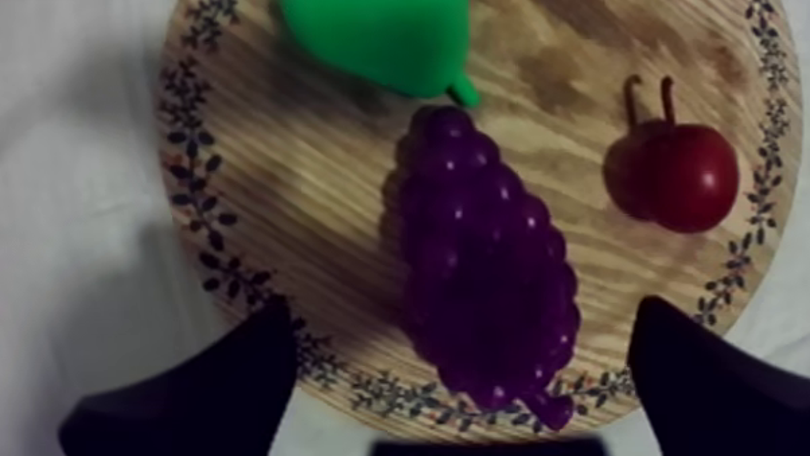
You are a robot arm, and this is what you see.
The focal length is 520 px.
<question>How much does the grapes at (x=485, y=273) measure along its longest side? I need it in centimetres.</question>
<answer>Maybe 10.7 centimetres.</answer>
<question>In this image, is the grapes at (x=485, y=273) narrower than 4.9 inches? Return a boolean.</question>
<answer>True</answer>
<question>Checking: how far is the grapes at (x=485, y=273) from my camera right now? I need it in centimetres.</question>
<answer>Its depth is about 18.4 centimetres.</answer>
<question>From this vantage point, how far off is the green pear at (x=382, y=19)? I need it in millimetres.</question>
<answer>Roughly 161 millimetres from the viewpoint.</answer>
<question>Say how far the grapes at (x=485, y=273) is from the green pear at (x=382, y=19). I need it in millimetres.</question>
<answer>The distance is about 94 millimetres.</answer>
